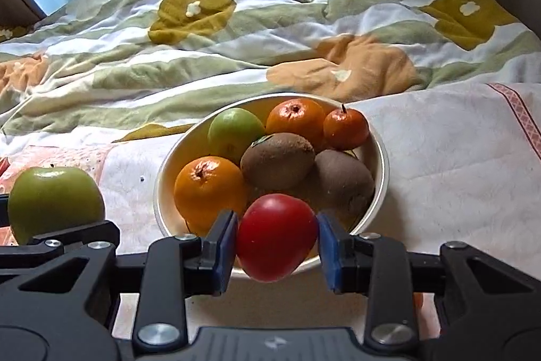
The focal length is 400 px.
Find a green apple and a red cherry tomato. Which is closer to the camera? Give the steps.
Green apple: pixel (48, 200), depth ~ 16.8 cm
Red cherry tomato: pixel (278, 231), depth ~ 12.8 cm
Depths: 12.8 < 16.8
Answer: red cherry tomato
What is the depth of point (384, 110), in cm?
40.8
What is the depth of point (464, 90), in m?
0.405
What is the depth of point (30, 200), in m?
0.166
